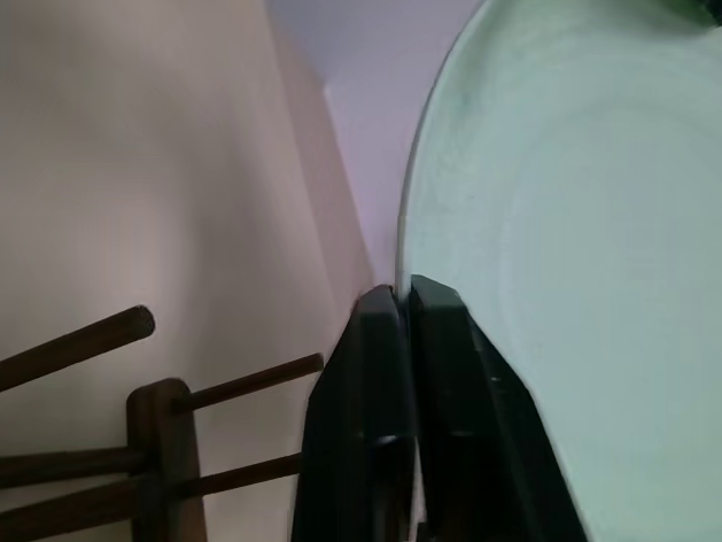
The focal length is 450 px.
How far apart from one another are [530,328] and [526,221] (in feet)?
0.100

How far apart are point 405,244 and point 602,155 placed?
84 mm

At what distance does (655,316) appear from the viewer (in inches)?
5.40

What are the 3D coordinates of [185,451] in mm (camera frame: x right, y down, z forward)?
(-84, 87, 215)

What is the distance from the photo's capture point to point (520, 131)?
12.9cm

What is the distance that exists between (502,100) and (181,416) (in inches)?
7.77

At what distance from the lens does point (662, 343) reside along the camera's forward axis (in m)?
0.137

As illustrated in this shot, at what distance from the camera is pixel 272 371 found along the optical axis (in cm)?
20.4

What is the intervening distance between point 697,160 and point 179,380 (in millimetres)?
236

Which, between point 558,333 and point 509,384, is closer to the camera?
point 509,384

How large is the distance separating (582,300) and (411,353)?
0.076 m

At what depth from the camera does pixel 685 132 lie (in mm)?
151

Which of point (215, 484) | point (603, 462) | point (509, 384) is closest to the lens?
point (509, 384)

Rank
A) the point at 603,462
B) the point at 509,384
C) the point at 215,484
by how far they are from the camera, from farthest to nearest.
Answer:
the point at 215,484 > the point at 603,462 > the point at 509,384

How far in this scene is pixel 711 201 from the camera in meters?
0.151

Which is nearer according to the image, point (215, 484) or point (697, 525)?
point (697, 525)

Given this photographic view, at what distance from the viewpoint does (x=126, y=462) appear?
193 mm

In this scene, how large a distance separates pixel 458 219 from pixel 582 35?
72 millimetres

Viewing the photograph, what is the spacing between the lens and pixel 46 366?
0.346ft

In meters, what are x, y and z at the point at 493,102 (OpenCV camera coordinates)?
(0.035, -0.045, 0.121)

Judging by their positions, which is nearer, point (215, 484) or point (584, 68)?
point (584, 68)

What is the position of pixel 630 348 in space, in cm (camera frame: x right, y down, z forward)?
(7.9, 2.3, 13.3)

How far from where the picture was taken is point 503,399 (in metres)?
0.065
